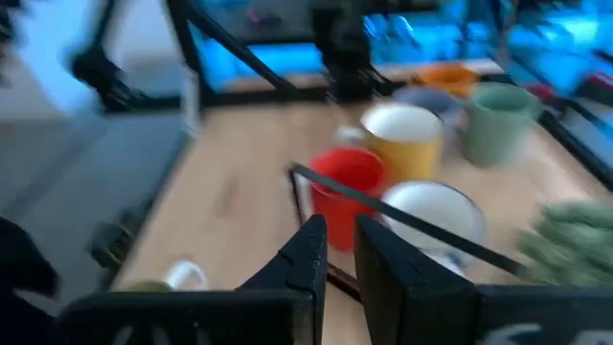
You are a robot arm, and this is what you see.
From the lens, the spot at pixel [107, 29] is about 726 millimetres away.
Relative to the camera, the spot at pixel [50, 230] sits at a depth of 1667 millimetres.
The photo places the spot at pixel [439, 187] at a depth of 301 millimetres.
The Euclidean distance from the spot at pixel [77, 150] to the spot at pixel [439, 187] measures 2681 millimetres.
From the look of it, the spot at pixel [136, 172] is 1968 millimetres from the camera.
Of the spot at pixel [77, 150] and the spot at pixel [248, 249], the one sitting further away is the spot at pixel [77, 150].
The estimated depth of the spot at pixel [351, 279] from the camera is 356 millimetres.
